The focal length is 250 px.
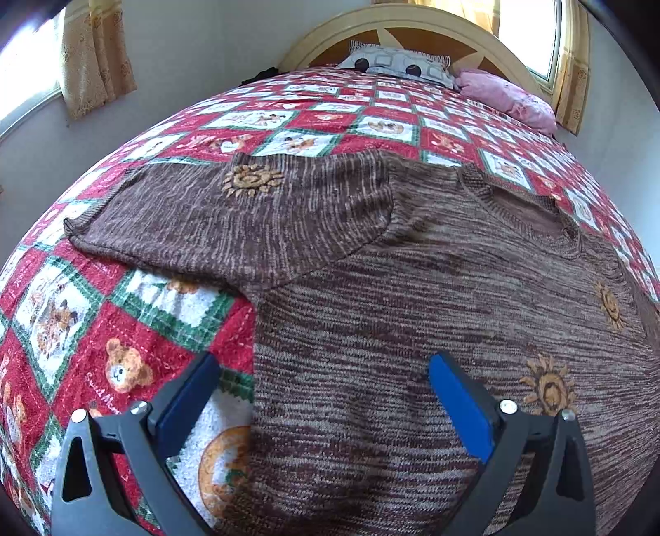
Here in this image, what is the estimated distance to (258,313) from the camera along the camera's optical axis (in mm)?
118

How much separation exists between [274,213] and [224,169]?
106 mm

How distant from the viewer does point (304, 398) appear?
0.309 ft

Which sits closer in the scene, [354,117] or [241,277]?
[241,277]

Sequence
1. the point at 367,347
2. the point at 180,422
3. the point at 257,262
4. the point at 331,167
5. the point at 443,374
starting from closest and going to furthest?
1. the point at 180,422
2. the point at 443,374
3. the point at 367,347
4. the point at 257,262
5. the point at 331,167

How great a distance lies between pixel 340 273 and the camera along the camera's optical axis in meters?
0.14

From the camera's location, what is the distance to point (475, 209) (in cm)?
18.6

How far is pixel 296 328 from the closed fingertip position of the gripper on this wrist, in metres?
0.02

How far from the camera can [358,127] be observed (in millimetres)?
291

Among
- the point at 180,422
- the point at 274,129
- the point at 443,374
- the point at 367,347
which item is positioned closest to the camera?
the point at 180,422

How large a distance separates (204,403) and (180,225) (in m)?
0.13

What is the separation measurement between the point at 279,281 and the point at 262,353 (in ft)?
0.13

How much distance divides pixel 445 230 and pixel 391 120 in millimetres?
258

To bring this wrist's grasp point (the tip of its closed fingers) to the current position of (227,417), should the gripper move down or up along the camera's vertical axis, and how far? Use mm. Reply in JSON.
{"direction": "down", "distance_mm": 24}

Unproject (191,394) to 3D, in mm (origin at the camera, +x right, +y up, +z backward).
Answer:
(-49, -42, -78)

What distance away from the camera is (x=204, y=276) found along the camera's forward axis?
0.428ft

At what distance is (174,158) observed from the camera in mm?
252

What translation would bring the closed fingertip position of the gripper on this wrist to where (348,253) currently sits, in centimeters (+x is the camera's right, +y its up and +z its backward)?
(1.5, 5.0, -1.4)

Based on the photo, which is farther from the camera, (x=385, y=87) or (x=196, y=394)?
(x=385, y=87)

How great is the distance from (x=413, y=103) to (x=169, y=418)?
70.5cm

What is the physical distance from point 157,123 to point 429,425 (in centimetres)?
163.6

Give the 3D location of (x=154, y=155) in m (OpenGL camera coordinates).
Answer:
(-0.240, 0.180, -0.268)

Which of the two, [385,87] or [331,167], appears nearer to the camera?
[331,167]

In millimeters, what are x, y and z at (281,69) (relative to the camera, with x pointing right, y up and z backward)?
(-275, 1435, -1244)

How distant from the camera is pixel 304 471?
2.76 inches

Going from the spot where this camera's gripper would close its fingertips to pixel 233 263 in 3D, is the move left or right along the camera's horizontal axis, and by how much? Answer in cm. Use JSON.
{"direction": "left", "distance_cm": 5.0}

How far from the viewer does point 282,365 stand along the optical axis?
0.341 ft
